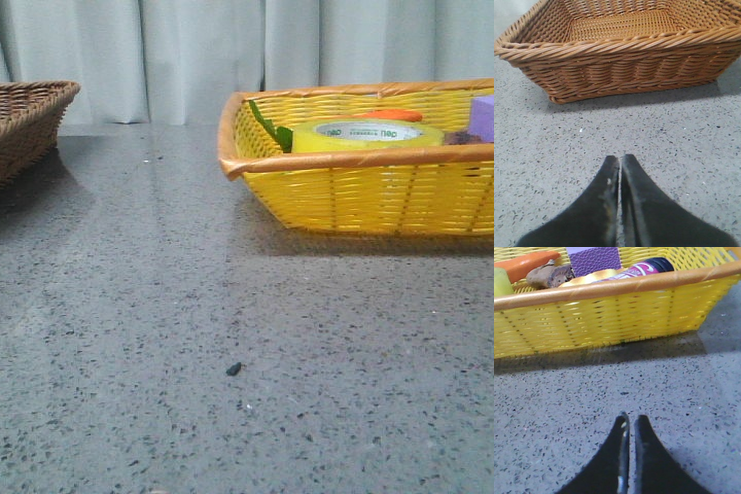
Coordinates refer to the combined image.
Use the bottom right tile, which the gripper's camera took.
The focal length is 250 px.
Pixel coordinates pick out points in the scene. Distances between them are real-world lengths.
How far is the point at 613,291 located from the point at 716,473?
0.124 metres

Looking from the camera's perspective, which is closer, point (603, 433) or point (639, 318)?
point (603, 433)

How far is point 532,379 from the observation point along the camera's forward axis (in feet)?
0.738

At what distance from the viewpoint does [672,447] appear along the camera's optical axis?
5.97 inches

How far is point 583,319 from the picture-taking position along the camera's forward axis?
19.3 cm

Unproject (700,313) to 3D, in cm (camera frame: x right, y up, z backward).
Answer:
(6.6, 4.4, -19.5)

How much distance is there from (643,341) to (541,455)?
135 millimetres

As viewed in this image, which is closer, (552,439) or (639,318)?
(552,439)

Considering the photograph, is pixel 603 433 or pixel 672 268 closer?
pixel 603 433

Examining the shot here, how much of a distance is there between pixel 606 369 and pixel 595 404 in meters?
0.040

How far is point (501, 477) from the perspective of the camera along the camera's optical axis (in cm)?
15.7

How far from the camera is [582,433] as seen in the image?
17.1 cm

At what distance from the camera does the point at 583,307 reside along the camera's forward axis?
181 mm

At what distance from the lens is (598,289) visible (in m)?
0.164

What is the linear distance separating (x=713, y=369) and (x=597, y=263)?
197 mm

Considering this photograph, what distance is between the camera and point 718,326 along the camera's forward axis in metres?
0.242

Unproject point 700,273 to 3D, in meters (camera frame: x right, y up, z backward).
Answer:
(0.051, 0.060, -0.153)

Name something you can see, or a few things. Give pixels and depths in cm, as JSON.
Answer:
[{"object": "yellow basket", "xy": [591, 319], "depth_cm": 19.4}, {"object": "dark-capped bottle", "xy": [642, 268], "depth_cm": 22.9}]
